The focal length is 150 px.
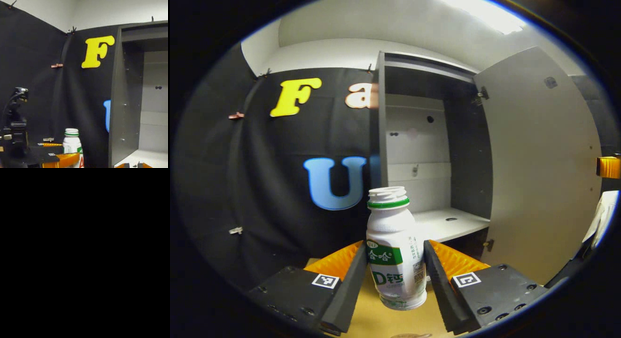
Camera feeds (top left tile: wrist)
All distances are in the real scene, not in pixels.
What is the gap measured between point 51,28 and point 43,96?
2.501 feet

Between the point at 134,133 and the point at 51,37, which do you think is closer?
the point at 134,133

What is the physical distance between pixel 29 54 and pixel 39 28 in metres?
0.31

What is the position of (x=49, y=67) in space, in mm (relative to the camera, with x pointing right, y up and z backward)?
(-316, 165, -1295)

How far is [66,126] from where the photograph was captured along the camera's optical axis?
3.861ft

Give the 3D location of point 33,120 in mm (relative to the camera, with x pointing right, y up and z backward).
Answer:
(-414, -300, -1084)

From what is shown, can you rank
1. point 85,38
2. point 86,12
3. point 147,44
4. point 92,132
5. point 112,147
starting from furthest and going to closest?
point 86,12
point 85,38
point 92,132
point 147,44
point 112,147

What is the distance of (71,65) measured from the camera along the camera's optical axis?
131.6cm

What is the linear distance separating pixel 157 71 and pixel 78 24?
1.39m

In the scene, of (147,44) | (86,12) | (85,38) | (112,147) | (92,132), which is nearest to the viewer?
(112,147)

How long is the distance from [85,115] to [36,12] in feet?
4.42

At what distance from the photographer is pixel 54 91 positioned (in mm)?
1284

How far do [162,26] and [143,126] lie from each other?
0.55 meters

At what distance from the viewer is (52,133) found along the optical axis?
1179 millimetres

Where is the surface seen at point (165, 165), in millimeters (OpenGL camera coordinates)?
(293, -365, -420)

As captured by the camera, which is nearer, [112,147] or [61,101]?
[112,147]

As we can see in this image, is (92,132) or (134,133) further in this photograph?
(92,132)

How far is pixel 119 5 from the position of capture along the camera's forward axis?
150.1 centimetres

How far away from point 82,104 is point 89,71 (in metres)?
0.30

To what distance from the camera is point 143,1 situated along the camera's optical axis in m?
1.35

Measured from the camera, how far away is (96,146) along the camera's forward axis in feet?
3.19

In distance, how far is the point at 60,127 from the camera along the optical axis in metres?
1.19

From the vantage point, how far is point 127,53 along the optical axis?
2.001 ft
